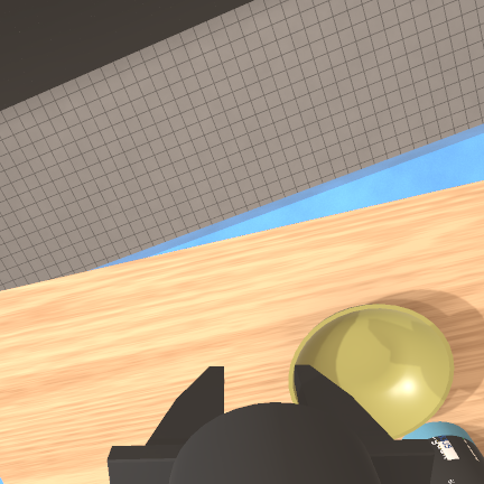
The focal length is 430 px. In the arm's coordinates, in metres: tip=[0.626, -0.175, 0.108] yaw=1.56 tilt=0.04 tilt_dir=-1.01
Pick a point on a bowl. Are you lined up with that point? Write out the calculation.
Bowl: at (382, 363)
Going straight down, the gripper lands at: (253, 258)
Offset right in the image ≈ 0.096 m
Offset up in the image ≈ -0.081 m
Image right, in the arm's axes = (cos(yaw), sin(yaw)) = (cos(1.56), sin(1.56)) = (0.011, 1.000)
Image up, in the arm's axes = (-sin(yaw), cos(yaw)) = (-1.000, 0.011)
Move = offset right * image right + offset up * image up = 0.096 * (0.011, 1.000) + (-0.081) * (-1.000, 0.011) = (0.082, 0.095) m
Goal = tip + move = (0.626, -0.175) + (0.082, 0.095) = (0.708, -0.080) m
Length of the move = sqrt(0.082^2 + 0.095^2) = 0.125 m
Lined up (within 0.02 m)? 0.125 >= 0.02, so no
